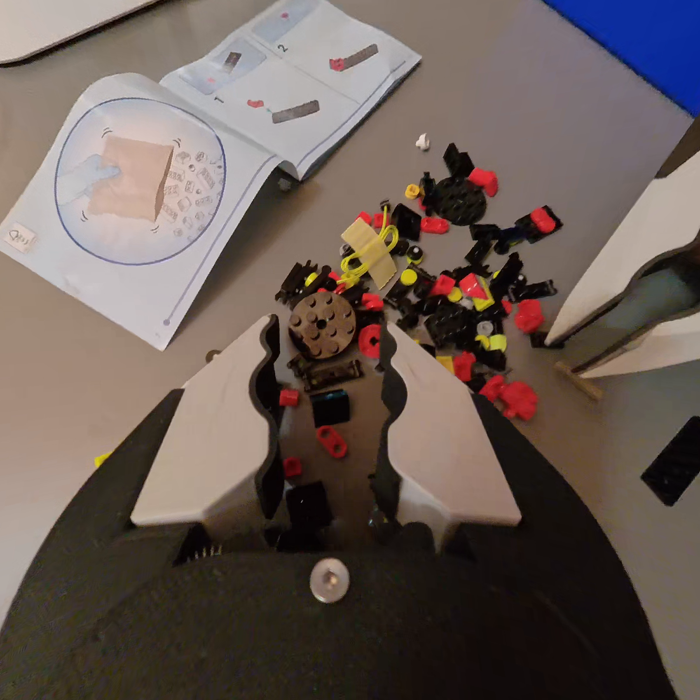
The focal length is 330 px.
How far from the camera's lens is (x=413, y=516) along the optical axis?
0.234 ft

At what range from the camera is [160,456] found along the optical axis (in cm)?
7.2

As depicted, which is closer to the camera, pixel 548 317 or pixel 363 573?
pixel 363 573

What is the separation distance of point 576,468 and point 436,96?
9.31 inches

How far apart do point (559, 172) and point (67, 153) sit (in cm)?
27.5

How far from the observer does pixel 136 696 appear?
1.50 inches

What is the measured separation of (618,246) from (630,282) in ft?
0.05

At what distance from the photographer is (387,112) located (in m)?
0.21

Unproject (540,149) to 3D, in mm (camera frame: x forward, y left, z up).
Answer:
(221, -121, 129)

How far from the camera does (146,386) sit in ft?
0.47

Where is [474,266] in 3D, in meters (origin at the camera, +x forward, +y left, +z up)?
(0.179, -0.065, 0.044)

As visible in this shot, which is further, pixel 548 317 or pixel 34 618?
pixel 548 317

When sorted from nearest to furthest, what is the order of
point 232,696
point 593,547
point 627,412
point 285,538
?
point 232,696 < point 593,547 < point 285,538 < point 627,412

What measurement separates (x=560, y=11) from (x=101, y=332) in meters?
0.39

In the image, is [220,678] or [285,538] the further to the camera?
[285,538]

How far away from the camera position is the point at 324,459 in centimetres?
14.6

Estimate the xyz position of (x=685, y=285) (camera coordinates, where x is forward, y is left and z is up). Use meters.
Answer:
(0.203, -0.195, 0.038)

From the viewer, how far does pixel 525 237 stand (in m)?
0.20

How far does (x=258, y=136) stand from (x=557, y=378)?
0.21 m

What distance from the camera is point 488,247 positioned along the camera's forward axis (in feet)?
0.61

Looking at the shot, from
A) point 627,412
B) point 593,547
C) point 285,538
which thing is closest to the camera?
point 593,547

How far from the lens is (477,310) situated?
172mm

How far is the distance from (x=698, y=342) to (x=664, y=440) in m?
0.09
